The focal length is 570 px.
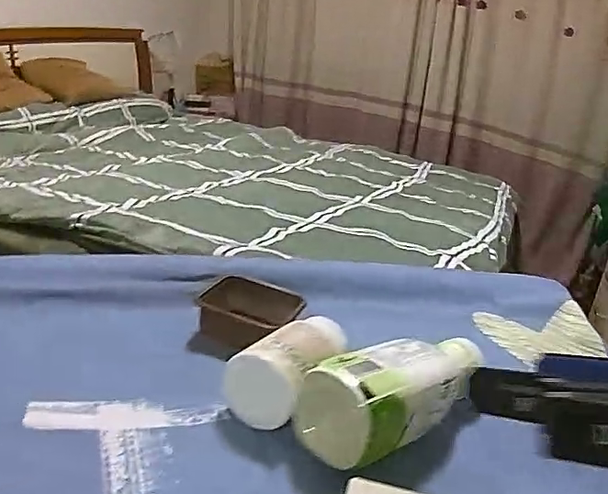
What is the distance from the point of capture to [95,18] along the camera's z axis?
269.1 cm

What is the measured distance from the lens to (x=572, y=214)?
111.39 inches

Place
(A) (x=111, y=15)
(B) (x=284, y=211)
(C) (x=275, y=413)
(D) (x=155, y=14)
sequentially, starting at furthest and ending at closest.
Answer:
1. (D) (x=155, y=14)
2. (A) (x=111, y=15)
3. (B) (x=284, y=211)
4. (C) (x=275, y=413)

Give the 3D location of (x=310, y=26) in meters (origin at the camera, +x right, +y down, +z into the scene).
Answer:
(0.083, -1.349, 3.254)

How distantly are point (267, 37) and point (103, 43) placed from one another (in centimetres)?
104.7

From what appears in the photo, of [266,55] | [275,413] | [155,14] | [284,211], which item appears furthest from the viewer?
[266,55]

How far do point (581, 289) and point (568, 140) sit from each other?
78.7cm

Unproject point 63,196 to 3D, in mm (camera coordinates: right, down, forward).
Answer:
(-558, -139, 1255)

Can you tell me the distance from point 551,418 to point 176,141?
2020 millimetres

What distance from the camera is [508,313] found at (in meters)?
0.52

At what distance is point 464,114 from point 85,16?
2.05m

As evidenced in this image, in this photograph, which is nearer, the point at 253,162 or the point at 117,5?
the point at 253,162

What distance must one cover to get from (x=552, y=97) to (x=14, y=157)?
8.498 feet

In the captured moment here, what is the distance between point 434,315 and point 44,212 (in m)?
0.94

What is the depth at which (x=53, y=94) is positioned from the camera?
2239 millimetres

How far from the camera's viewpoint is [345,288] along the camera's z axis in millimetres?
492

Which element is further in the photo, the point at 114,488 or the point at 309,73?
the point at 309,73

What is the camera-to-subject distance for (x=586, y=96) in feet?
8.90

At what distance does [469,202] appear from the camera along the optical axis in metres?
1.82

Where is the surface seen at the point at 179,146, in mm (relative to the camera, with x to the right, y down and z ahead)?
(-434, -373, 1990)

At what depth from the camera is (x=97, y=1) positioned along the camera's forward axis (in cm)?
266.8

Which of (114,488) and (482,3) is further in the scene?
(482,3)

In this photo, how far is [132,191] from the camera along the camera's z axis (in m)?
1.35
